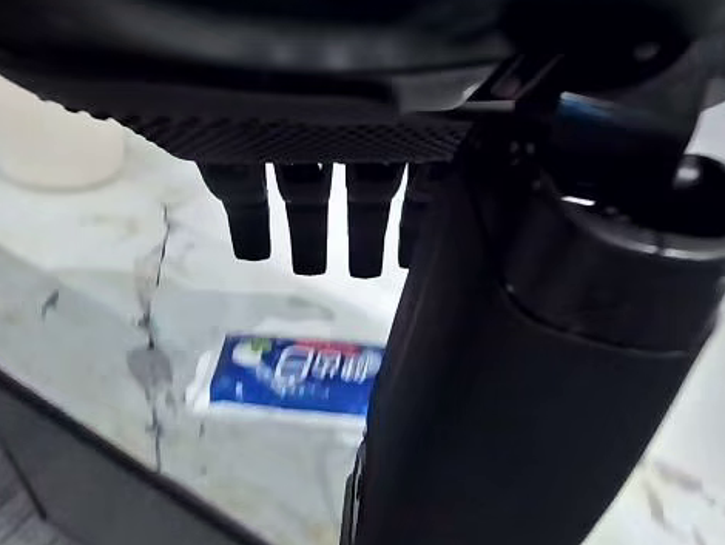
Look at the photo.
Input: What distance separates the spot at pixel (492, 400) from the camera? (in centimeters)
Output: Approximately 6 cm.
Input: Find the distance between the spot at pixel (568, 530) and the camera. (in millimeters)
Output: The camera is 70 mm from the spot at pixel (568, 530).
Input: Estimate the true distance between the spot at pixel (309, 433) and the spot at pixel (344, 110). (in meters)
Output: 0.19 m
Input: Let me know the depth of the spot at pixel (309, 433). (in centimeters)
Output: It's about 23 cm away.
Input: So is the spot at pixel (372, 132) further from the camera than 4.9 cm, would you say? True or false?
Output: True.
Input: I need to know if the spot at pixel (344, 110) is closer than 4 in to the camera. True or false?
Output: True.
